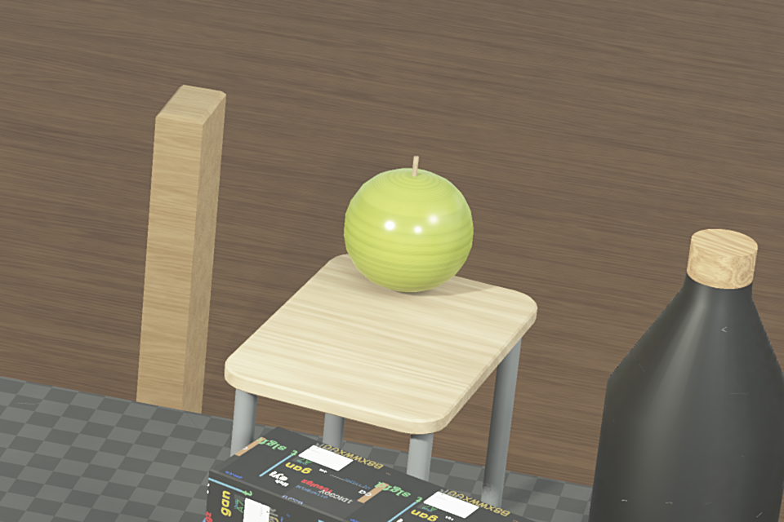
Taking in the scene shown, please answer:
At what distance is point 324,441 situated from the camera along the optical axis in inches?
66.20

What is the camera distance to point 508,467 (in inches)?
131.60

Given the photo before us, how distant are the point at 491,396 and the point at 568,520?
164.6 cm

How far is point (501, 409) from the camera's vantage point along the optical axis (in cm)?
163.6

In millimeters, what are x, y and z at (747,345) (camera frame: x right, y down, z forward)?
(160, 38, 1445)

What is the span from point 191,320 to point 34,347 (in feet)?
1.506

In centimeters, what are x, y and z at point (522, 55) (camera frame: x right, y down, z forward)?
(18.1, -28.7, 446.3)

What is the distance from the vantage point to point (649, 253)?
388.2 cm

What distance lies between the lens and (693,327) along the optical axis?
4.735 feet

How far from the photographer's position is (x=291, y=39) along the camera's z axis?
4.433 m

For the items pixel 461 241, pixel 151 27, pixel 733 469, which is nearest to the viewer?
pixel 733 469

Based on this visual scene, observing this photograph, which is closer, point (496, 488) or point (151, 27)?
point (496, 488)

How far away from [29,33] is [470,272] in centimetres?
88.4

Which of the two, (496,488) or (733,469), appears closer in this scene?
(733,469)

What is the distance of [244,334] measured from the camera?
3.571 meters

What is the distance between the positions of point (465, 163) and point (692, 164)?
0.305 metres

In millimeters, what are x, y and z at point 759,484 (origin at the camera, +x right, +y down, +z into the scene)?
(167, 102, 1458)

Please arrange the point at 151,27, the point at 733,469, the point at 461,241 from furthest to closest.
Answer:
the point at 151,27 > the point at 461,241 > the point at 733,469

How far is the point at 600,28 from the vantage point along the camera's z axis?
15.069 ft

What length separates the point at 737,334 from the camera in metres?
1.443

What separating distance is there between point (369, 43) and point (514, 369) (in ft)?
9.330

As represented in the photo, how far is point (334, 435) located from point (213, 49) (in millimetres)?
2728

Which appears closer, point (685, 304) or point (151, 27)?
point (685, 304)
